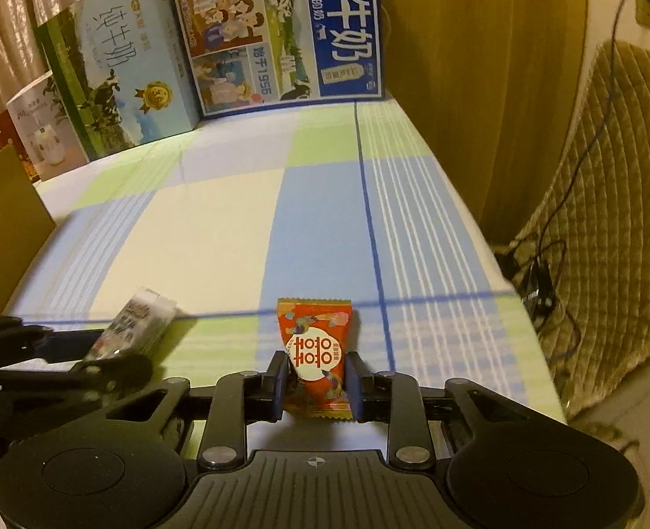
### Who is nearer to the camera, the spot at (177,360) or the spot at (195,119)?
The spot at (177,360).

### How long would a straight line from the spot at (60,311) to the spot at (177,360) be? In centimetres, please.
About 14.6 cm.

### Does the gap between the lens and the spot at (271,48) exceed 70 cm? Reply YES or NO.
NO.

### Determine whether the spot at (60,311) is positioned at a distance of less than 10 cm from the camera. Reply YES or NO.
NO.

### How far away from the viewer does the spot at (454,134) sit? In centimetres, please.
About 58.7 cm.

